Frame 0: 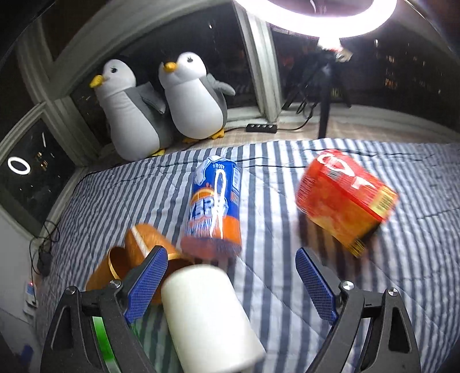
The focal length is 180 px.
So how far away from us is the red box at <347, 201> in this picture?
About 13.5 cm.
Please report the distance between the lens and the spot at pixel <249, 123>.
Maybe 39.5 cm.
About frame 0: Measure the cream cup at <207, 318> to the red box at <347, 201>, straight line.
It comes to 15.4 cm.
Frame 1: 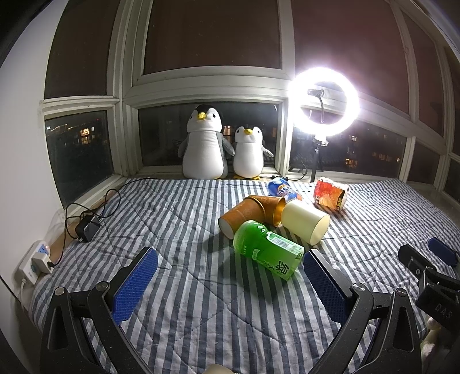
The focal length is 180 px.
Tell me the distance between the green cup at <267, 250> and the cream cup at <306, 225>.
I get 11.4 cm.
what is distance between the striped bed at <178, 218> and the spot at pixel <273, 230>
I get 23.6 cm.
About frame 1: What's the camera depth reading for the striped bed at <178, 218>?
It's 43.4 cm away.
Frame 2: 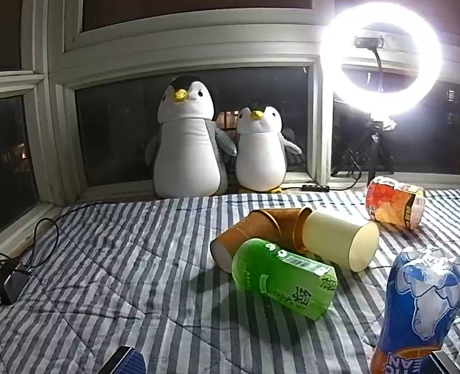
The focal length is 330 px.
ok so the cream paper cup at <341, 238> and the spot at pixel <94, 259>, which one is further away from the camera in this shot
The spot at pixel <94, 259> lies farther out.
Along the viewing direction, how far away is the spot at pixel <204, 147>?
About 76.0 cm.
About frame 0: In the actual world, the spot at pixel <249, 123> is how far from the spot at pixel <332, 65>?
roughly 24.1 cm
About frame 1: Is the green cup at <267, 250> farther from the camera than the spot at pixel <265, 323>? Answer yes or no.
Yes.
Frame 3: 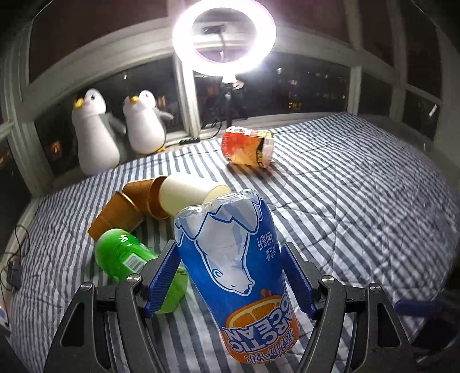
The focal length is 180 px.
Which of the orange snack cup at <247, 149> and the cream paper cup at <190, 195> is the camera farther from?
That's the orange snack cup.
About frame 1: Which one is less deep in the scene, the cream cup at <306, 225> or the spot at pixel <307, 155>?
I'd say the cream cup at <306, 225>.
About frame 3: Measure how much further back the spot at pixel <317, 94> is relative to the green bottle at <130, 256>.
It's 52.7 cm deeper.
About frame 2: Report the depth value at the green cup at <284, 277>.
35.7 cm or so.
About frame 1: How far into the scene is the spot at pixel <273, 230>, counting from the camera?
About 39.7 cm.
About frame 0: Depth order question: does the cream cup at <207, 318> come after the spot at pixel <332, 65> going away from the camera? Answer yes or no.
No.
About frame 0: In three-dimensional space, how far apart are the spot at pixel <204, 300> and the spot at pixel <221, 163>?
I get 16.9 cm.
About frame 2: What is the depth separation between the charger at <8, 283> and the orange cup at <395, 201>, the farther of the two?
11.2 cm, approximately.
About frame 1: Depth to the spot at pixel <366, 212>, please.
That's 44.9 cm.
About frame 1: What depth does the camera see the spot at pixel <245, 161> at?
It's roughly 66.4 cm from the lens.
